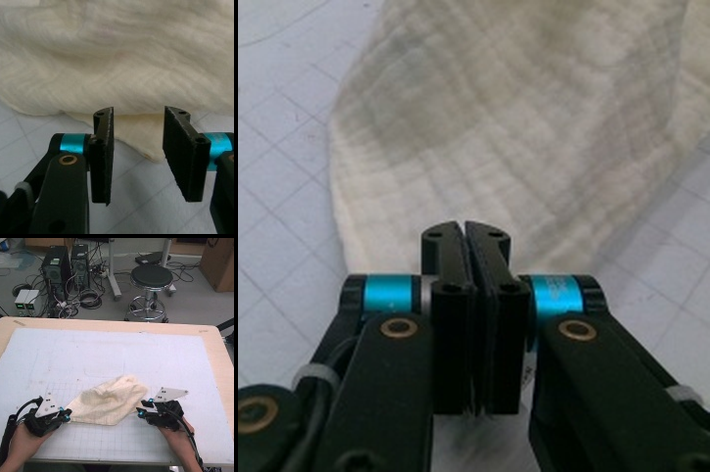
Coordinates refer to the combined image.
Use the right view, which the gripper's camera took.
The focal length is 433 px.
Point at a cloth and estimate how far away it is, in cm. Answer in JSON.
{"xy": [535, 110], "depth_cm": 14.4}
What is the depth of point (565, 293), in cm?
8.0
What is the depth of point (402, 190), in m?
0.142
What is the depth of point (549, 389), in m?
0.068
